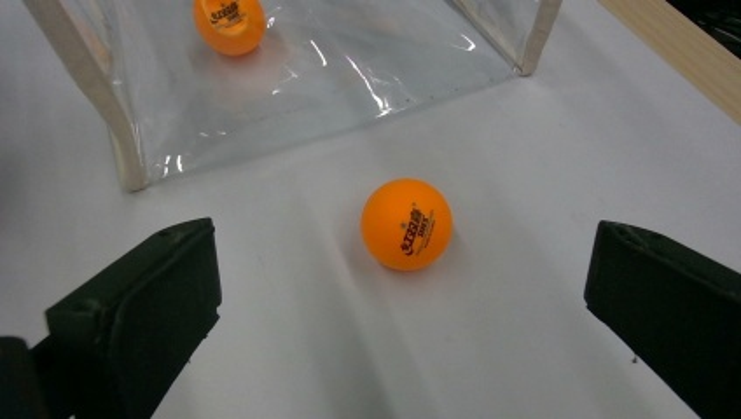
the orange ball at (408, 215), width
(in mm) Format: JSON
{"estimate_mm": 37}
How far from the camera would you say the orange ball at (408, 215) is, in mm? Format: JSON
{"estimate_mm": 149}
